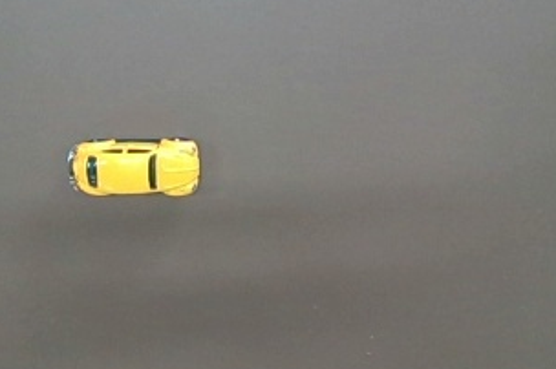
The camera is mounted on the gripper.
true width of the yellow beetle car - 4.6 cm
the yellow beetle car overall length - 10.8 cm
